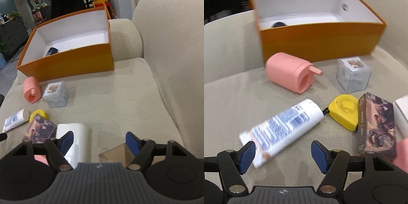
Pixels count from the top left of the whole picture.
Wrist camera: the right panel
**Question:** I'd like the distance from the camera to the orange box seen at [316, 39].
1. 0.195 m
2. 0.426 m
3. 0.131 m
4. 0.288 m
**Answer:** 4

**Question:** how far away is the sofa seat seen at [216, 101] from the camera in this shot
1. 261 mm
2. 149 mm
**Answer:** 1

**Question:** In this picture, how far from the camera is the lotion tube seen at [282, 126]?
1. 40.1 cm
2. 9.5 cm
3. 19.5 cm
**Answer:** 3

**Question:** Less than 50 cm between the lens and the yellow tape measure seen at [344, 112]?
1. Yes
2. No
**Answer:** 1

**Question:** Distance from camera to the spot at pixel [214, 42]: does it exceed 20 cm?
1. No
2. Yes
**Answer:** 2

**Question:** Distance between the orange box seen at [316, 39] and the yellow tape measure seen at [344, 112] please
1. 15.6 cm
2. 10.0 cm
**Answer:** 1

